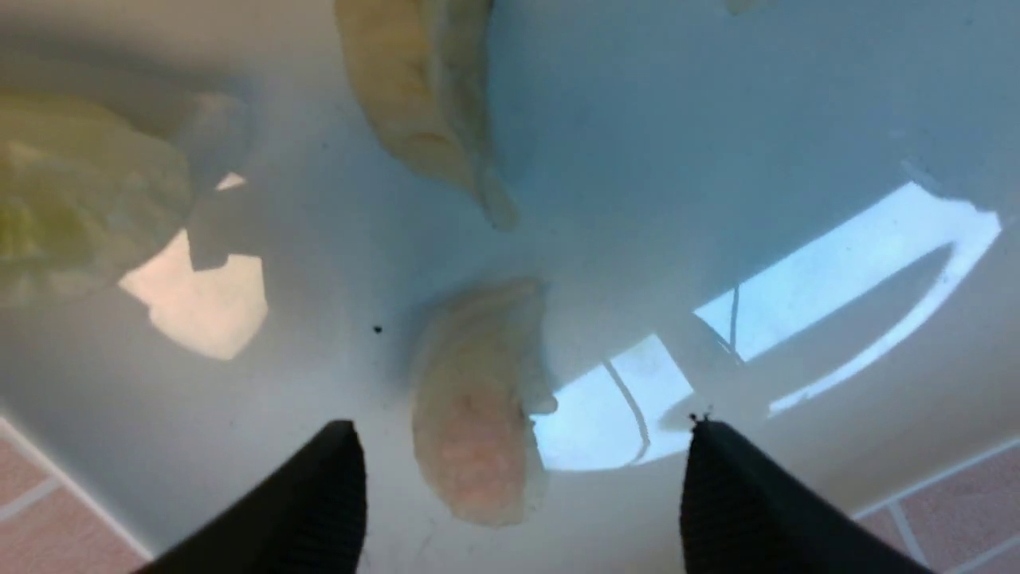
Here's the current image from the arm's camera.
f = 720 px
Need the pinkish dumpling at column 474, row 406's length.
4.5 centimeters
How far is the green dumpling at column 72, row 199 from me, looking through this camera?
9.9 centimeters
Find the distance between the pinkish dumpling at column 474, row 406 and the camera.
13.9 centimeters
will need to grip the pinkish dumpling at column 474, row 406, how wide is it
2.9 centimeters
Say how far the pinkish dumpling at column 474, row 406 is from the green dumpling at column 72, row 199.
7.5 centimeters
